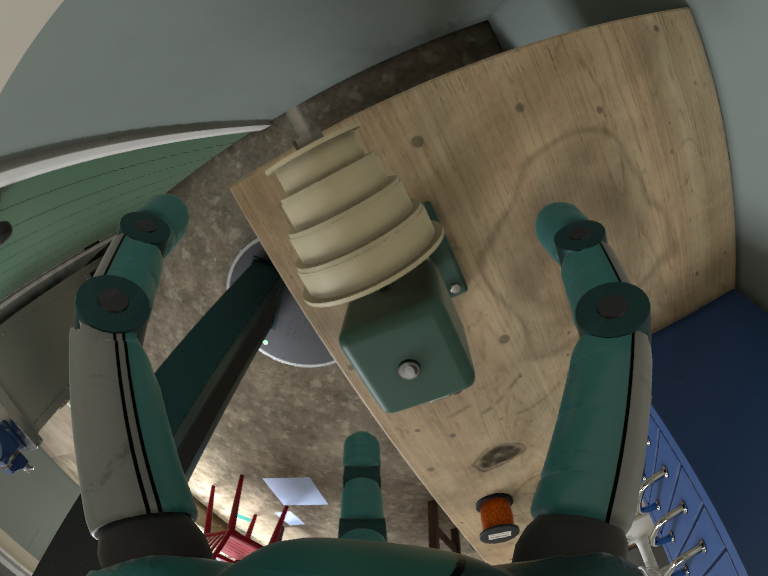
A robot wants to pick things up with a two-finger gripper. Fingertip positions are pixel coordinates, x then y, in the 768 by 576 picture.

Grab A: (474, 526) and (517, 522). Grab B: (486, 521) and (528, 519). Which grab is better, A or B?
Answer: A

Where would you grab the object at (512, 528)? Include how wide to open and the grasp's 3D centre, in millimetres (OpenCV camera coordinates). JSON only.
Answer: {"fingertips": [[475, 526], [519, 517]], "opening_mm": 90, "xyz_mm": [224, 463, 604]}

